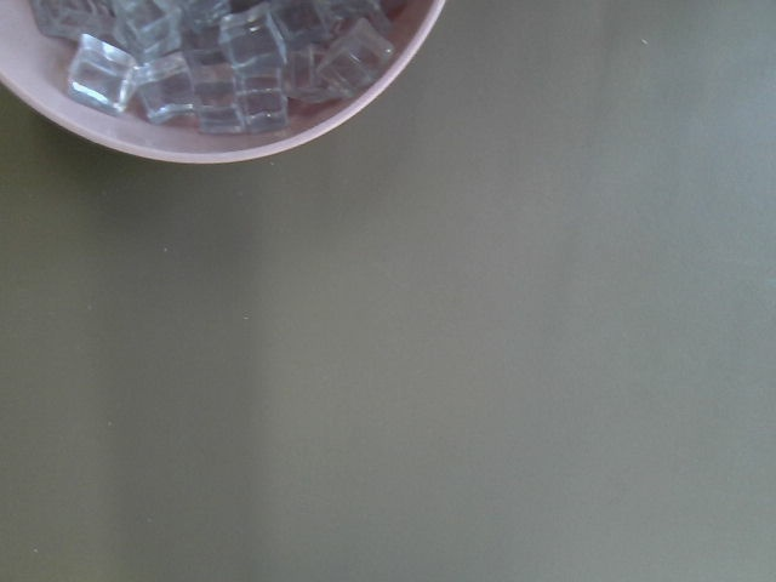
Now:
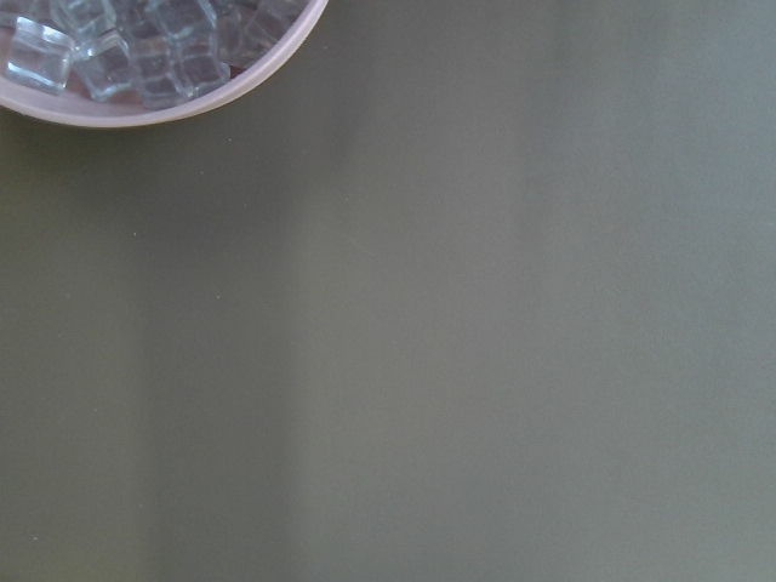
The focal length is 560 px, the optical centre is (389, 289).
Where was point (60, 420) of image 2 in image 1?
[73, 432]
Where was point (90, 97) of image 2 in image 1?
[145, 117]
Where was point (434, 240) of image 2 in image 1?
[466, 276]
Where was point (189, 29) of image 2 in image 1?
[256, 59]
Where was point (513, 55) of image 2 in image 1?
[556, 104]
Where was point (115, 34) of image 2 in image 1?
[179, 57]
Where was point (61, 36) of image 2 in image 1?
[122, 55]
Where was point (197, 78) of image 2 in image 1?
[258, 108]
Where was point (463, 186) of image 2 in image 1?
[498, 226]
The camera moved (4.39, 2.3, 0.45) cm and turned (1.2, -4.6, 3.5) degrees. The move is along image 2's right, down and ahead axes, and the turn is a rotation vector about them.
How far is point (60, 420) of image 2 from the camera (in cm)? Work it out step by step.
In image 1: (73, 432)
Lens distortion: small
With the camera's turn undone = (73, 432) rotated by (-1.2, 4.6, -3.5) degrees = (137, 456)
Disparity in x = 137 − 60 = 77 px
Pixels from centre = 137 − 389 = -252 px
Depth = (focal length × move right − pixels from centre × move ahead) / disparity = (560 × 4.39 − (-252) × 0.45) / 77 = (2458.4 − (-113.4)) / 77 = 2571.8 / 77 = 33.4 cm
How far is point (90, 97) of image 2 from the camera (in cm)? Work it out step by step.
In image 1: (145, 117)
Lens distortion: small
With the camera's turn undone = (145, 117) rotated by (-1.2, 4.6, -3.5) degrees = (189, 148)
Disparity in x = 189 − 90 = 99 px
Pixels from centre = 189 − 389 = -200 px
Depth = (focal length × move right − pixels from centre × move ahead) / disparity = (560 × 4.39 − (-200) × 0.45) / 99 = (2458.4 − (-90)) / 99 = 2548.4 / 99 = 25.7 cm
